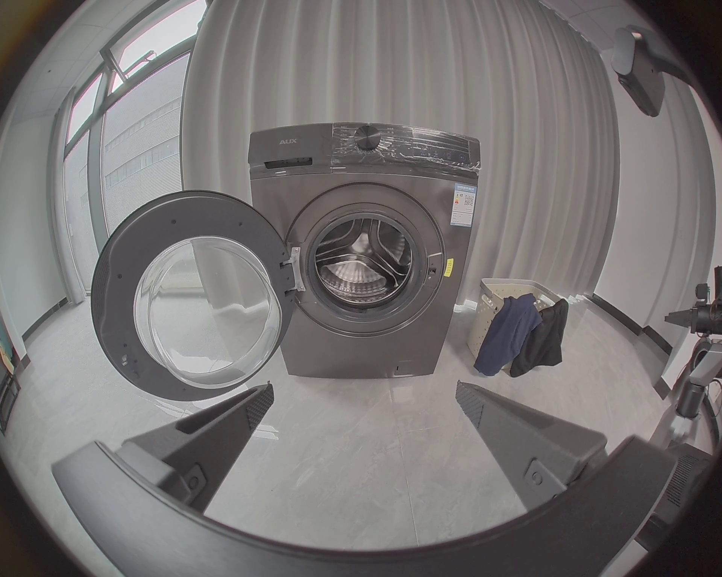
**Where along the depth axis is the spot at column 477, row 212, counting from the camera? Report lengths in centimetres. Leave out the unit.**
95.4

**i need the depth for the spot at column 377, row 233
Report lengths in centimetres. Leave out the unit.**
70.8

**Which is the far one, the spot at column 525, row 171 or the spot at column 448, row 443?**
spot at column 525, row 171

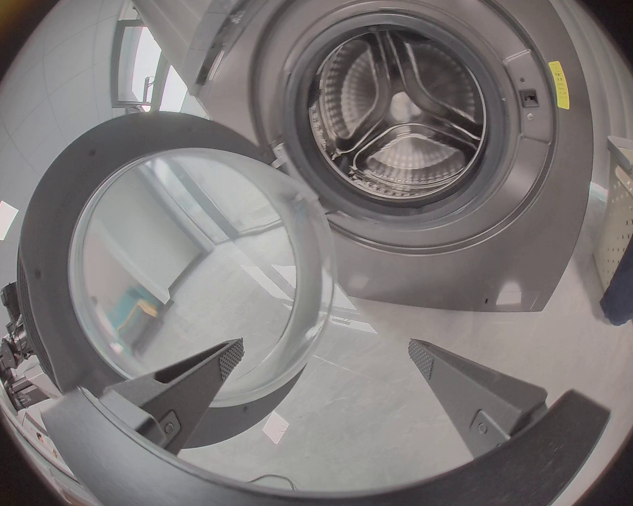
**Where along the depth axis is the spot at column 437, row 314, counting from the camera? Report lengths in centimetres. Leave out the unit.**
41.7

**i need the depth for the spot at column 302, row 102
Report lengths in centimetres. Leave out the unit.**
22.4

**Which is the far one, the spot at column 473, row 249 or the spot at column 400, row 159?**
spot at column 400, row 159

